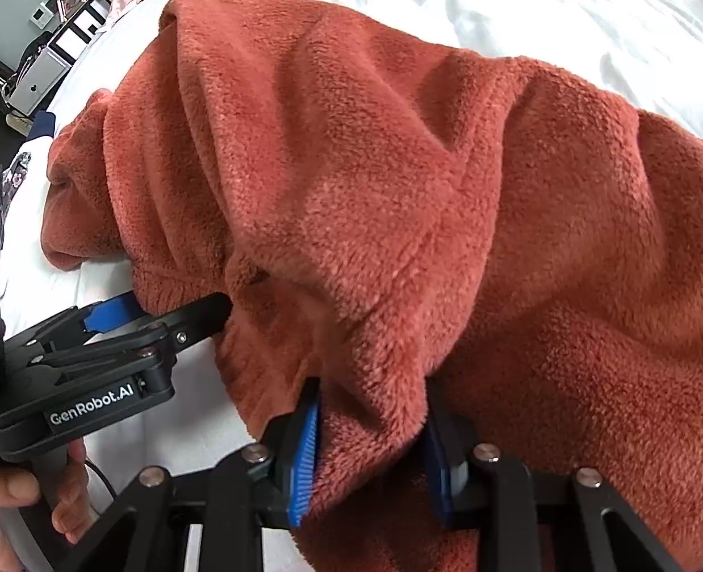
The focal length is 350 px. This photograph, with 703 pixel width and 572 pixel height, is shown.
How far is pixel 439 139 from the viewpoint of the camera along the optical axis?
10.2 cm

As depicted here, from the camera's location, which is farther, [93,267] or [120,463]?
[93,267]

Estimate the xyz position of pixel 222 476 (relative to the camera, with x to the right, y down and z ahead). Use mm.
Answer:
(-30, 44, 69)

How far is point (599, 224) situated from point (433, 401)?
78 mm

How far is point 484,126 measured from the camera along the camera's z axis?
99 mm

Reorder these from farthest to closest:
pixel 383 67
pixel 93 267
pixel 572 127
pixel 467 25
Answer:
pixel 93 267, pixel 467 25, pixel 383 67, pixel 572 127

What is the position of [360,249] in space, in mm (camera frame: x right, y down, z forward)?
(2, -10, 96)

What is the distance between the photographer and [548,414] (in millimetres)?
89

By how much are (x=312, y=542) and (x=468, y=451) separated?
0.061 metres

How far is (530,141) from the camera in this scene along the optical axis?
0.100 metres

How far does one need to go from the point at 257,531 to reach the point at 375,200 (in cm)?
8.9

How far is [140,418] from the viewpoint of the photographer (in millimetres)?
212

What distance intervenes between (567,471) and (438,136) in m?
0.111

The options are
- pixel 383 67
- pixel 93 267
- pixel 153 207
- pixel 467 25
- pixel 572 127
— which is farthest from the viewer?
pixel 93 267

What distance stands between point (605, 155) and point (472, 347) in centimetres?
7.9

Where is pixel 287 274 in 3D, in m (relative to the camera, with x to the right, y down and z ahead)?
(-0.019, -0.003, 0.103)

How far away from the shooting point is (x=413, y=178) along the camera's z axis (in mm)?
98

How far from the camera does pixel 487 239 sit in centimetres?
10.1

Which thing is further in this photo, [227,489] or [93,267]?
[93,267]

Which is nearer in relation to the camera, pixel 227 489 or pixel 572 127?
pixel 227 489

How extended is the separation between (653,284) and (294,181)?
0.402 ft

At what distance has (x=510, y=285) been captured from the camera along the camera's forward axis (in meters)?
0.106

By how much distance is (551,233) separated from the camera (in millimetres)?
99
